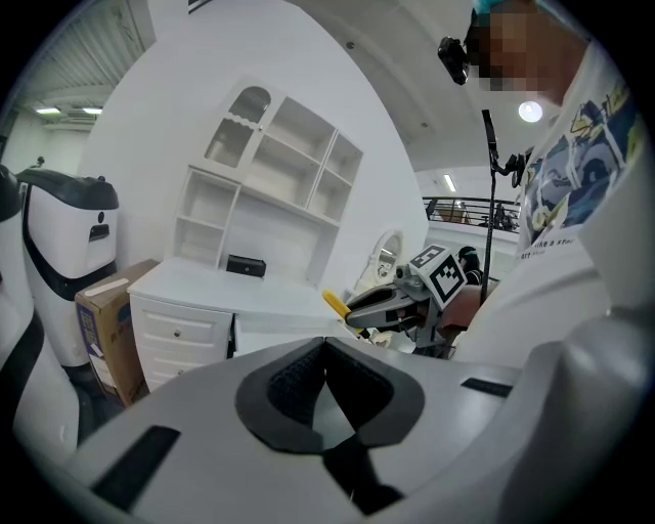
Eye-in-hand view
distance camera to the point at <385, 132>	50.4 inches.
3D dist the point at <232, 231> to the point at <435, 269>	41.3 inches.
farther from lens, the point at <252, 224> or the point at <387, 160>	The point at <387, 160>.
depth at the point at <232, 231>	35.3 inches.
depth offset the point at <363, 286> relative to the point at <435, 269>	52.9 inches.
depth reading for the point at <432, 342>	8.5 inches.
